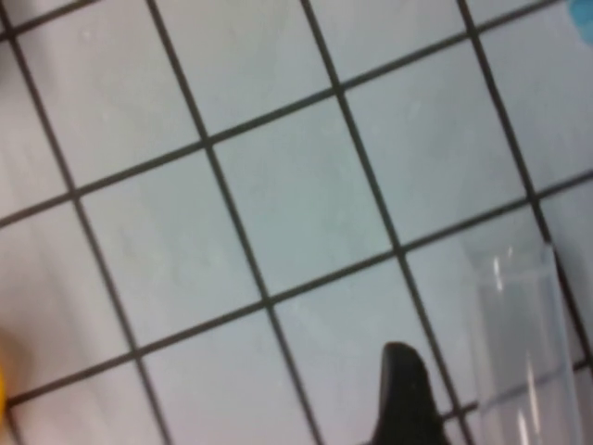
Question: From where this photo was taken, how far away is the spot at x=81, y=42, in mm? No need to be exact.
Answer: ~227 millimetres

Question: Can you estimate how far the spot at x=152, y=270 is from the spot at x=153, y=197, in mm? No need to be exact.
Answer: ~29 millimetres

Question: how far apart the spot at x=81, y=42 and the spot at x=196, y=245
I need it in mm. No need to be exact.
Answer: ~94 millimetres

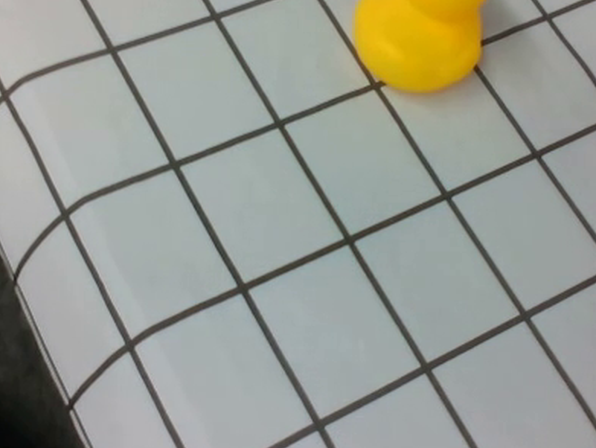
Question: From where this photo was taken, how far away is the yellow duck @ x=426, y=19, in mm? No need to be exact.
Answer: ~379 millimetres

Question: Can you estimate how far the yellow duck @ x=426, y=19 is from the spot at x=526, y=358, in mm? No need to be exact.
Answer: ~143 millimetres

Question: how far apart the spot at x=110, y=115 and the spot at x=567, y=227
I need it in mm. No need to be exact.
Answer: ~197 millimetres

